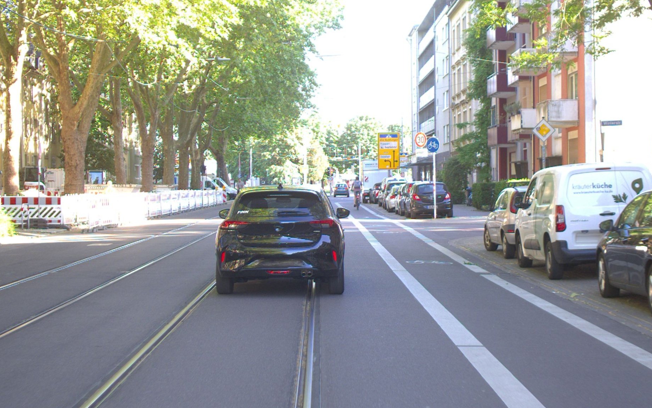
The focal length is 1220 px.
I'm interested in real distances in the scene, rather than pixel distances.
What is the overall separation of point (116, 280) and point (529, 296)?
636cm

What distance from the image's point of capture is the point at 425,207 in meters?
48.9

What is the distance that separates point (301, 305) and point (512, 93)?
54351 millimetres

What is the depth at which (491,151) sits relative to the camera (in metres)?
73.6

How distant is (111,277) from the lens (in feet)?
63.3

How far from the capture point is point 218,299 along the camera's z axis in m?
15.6

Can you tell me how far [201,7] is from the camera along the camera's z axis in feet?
145

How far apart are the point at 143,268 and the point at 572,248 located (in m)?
7.37

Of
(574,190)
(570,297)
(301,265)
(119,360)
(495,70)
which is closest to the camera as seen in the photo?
(119,360)

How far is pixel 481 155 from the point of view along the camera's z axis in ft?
240

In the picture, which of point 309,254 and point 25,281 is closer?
point 309,254

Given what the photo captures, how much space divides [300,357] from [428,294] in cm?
630

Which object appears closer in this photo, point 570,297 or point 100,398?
point 100,398

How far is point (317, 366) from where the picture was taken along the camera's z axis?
399 inches

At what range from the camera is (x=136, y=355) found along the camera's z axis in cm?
1062

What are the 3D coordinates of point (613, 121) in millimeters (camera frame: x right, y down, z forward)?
(9793, -2807, 41447)

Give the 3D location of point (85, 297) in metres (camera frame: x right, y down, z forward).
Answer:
(-3.16, 1.23, 16.01)

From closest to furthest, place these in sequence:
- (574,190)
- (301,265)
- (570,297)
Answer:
1. (301,265)
2. (570,297)
3. (574,190)

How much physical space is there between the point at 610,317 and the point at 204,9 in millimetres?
32371

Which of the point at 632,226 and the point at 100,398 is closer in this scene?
the point at 100,398

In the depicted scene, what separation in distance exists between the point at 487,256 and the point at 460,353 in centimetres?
1450

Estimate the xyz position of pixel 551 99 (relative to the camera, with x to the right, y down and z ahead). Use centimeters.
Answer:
(1063, -488, 5723)

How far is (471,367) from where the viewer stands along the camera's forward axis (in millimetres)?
10046
